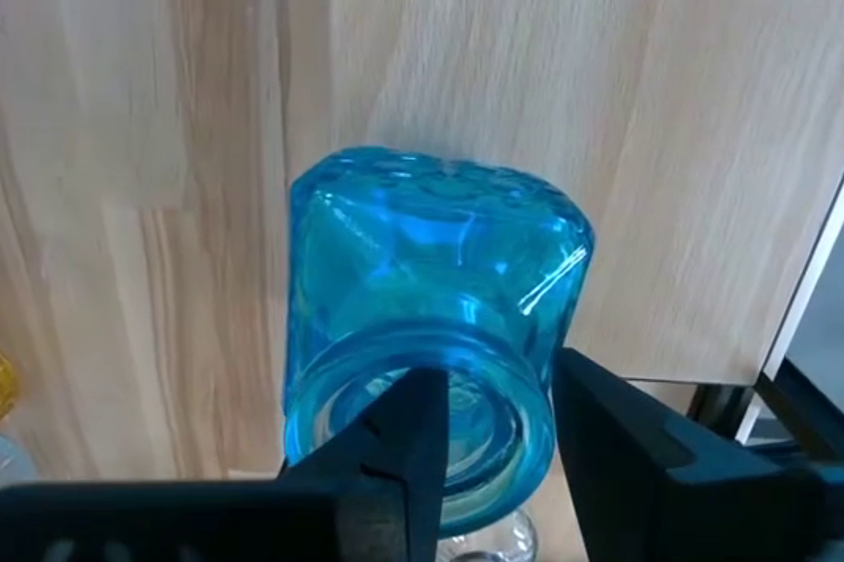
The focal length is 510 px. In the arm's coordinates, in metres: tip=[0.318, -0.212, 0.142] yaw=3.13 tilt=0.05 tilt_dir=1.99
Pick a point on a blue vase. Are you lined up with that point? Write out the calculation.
Blue vase: pixel (445, 245)
Where the gripper would land: (503, 372)
Gap right in the picture ≈ -0.012 m
Gap up in the picture ≈ 0.021 m
Picture right, in the arm's axes = (cos(yaw), sin(yaw)) = (cos(3.13), sin(3.13)) = (-1.000, 0.012)
Picture up, in the arm's axes = (-sin(yaw), cos(yaw)) = (-0.012, -1.000)
Move = gap right × picture right + gap up × picture up = -0.012 × (-1.000, 0.012) + 0.021 × (-0.012, -1.000) = (0.012, -0.021) m
Goal = tip + move = (0.318, -0.212) + (0.012, -0.021) = (0.330, -0.233) m
Distance to move = √(0.012² + (-0.021)²) = 0.024 m
Lined up (within 0.02 m)? 0.024 ≥ 0.02, so no
